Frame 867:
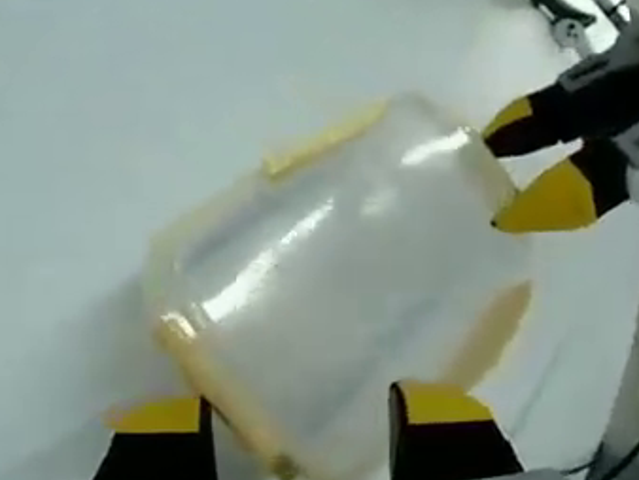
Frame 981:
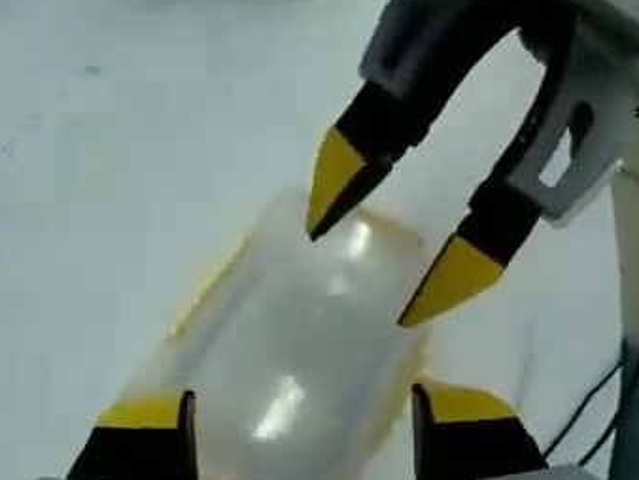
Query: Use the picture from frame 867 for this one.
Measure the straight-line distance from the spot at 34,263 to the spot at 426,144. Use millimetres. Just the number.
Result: 198
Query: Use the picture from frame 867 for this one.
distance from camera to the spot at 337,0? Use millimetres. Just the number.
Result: 320
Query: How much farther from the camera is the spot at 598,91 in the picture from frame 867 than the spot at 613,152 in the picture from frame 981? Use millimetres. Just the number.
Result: 74
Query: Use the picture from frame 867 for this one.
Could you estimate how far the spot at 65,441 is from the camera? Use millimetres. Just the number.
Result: 134
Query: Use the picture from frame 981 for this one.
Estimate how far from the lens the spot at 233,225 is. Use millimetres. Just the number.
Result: 293
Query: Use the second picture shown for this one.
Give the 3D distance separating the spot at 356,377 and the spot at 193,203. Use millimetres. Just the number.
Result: 174
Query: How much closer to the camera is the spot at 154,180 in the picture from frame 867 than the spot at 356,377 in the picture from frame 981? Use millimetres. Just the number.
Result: 58
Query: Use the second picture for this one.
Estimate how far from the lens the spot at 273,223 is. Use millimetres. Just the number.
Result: 301
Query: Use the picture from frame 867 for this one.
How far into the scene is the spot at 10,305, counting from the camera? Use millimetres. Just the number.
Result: 142
